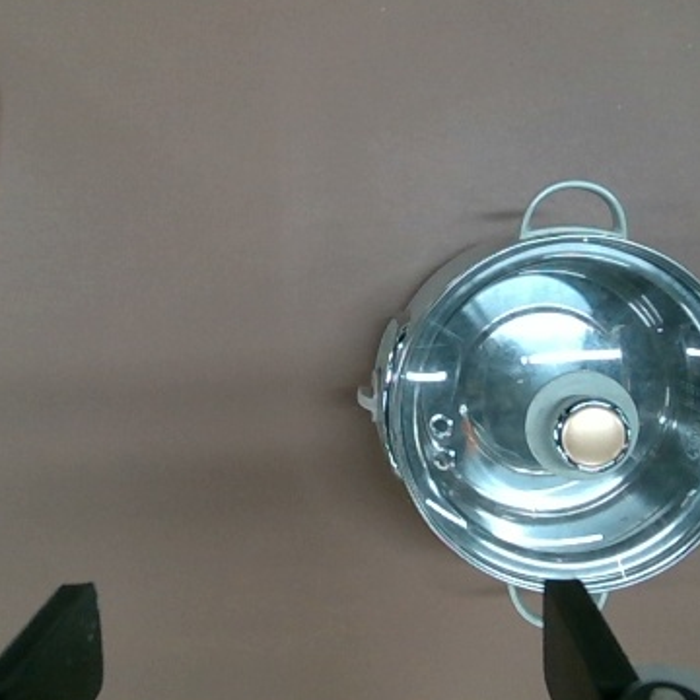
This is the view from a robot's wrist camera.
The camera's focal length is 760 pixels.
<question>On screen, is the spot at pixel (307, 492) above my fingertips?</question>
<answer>yes</answer>
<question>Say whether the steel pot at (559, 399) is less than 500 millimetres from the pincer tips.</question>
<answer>yes</answer>
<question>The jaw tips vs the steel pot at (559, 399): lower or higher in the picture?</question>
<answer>lower</answer>
